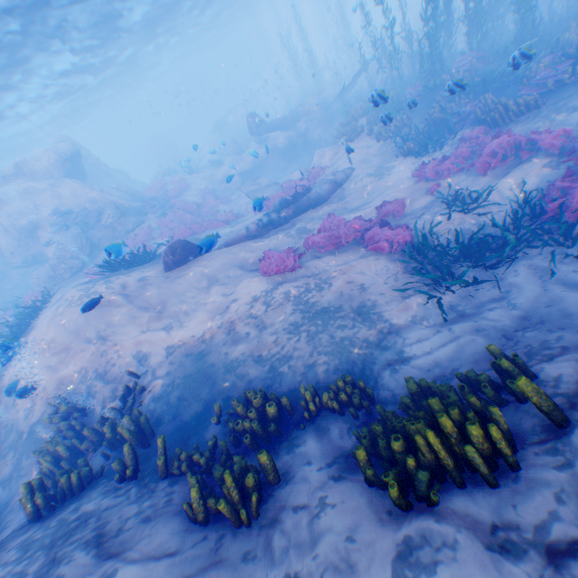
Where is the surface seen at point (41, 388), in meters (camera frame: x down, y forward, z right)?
(3.01, 8.73, -7.46)

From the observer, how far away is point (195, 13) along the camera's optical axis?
30.3m

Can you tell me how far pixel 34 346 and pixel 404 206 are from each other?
1350 cm

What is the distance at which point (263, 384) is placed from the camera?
262 inches

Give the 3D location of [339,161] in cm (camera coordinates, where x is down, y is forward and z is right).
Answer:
(-731, 1653, 287)

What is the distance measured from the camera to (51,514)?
4.82 m

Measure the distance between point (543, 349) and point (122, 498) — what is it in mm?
7133

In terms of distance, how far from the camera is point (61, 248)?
1783 cm

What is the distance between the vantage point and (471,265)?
7016mm

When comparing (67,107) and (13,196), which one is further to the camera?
(67,107)

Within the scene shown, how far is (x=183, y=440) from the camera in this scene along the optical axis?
5984 mm

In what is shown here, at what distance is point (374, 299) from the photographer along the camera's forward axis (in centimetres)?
773

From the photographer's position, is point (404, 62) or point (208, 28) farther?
point (208, 28)

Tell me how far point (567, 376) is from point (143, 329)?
9709 mm

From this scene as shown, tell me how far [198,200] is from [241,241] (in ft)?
44.6

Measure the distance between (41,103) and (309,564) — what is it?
4012 centimetres

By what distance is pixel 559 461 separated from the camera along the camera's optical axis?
9.09ft

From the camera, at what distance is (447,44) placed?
17.0 meters

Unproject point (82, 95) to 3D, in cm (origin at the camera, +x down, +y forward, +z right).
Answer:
(-2239, 3341, -2385)

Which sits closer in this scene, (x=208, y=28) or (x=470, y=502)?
(x=470, y=502)

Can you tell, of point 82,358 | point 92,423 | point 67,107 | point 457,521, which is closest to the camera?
point 457,521

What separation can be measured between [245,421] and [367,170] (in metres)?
13.1

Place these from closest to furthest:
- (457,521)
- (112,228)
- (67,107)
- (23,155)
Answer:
(457,521) → (112,228) → (67,107) → (23,155)
